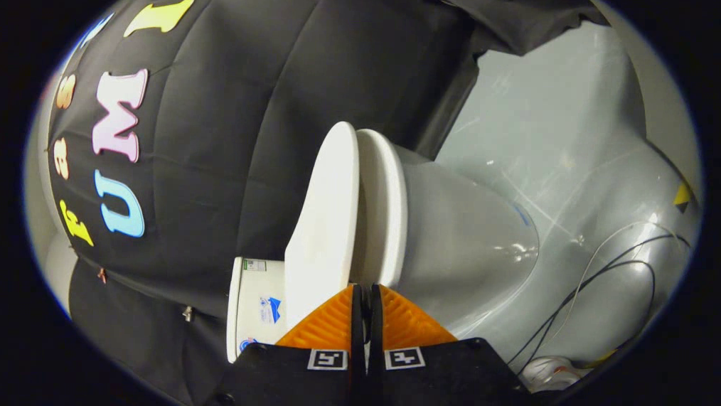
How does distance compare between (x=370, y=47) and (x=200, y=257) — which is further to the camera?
(x=200, y=257)

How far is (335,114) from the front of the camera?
0.65 metres

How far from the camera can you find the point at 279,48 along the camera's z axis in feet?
1.59

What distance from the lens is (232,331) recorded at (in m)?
0.35

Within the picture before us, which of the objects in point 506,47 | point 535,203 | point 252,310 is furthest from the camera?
point 506,47

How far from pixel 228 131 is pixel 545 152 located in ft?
2.95

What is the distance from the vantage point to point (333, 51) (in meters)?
0.53

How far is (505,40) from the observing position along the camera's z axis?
483 mm

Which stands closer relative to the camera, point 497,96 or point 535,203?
point 535,203

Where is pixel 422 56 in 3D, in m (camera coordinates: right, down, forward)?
(0.198, -0.545, 0.597)

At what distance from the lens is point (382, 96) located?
65.3cm

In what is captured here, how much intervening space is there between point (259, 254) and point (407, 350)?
94.2 cm

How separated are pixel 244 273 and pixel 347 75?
693mm

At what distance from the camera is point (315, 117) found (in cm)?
64.2

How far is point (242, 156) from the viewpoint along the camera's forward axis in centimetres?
64.8

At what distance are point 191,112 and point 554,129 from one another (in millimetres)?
1047

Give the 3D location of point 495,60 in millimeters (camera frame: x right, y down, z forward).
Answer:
(499, -600, 592)

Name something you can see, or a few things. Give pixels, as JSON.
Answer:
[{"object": "seat", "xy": [387, 205]}, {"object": "bowl", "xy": [474, 242]}, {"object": "toilet lid", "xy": [325, 213]}]
